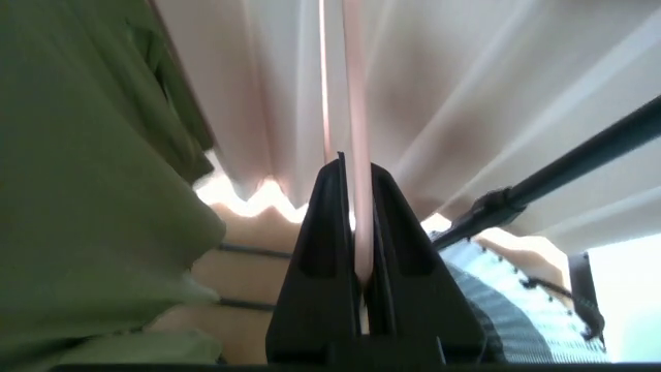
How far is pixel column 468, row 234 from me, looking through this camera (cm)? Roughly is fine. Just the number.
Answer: 37
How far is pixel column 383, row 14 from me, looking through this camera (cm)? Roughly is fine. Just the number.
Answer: 45
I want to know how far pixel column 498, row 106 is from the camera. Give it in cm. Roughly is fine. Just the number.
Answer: 57
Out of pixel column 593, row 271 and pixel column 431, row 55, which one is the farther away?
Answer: pixel column 593, row 271
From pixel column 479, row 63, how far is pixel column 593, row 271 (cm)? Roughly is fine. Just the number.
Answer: 91
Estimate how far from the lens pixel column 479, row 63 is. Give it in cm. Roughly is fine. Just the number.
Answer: 49
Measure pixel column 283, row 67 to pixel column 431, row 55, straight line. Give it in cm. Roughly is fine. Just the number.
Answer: 23
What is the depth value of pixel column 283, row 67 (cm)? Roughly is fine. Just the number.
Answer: 56
